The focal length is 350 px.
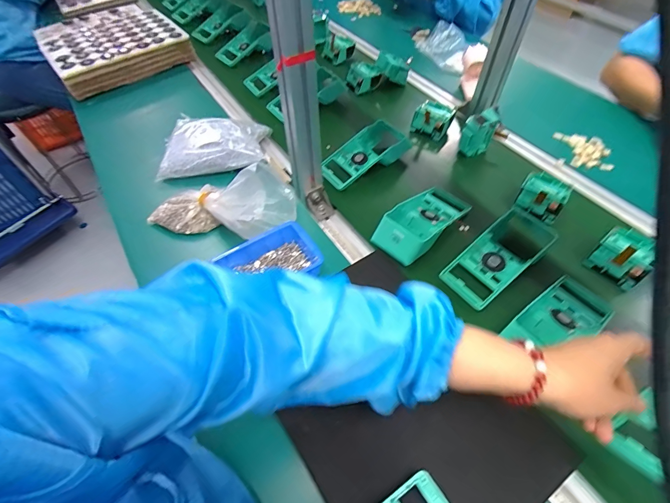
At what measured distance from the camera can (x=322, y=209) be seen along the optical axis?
628mm

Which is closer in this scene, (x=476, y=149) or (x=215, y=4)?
(x=476, y=149)

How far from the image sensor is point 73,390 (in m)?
0.19

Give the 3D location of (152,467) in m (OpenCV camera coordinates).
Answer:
(-0.134, 0.159, 0.257)

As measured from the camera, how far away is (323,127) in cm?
83.9

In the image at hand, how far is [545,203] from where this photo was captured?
604 mm

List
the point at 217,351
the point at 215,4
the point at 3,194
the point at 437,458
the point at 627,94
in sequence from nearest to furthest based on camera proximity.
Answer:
1. the point at 217,351
2. the point at 437,458
3. the point at 627,94
4. the point at 215,4
5. the point at 3,194

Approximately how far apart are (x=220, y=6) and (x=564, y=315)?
127.5 cm

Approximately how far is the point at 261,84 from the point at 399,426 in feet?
2.77

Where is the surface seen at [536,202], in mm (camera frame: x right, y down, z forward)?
(348, -85, 604)

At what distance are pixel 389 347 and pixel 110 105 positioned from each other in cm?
97.0

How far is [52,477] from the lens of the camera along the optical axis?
166 mm

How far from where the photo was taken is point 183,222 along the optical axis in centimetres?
59.6

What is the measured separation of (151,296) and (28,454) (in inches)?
4.14

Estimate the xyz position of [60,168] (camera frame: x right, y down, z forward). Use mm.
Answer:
(-1331, -405, 1699)

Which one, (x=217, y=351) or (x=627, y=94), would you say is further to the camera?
(x=627, y=94)

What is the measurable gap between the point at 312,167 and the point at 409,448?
16.71 inches

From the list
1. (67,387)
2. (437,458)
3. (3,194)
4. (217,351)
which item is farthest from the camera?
(3,194)

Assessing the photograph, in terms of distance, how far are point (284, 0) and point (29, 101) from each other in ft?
4.58

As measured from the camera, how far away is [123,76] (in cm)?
88.4

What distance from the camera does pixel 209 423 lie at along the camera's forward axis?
29.0cm

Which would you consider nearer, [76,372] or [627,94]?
[76,372]

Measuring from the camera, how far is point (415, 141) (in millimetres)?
772
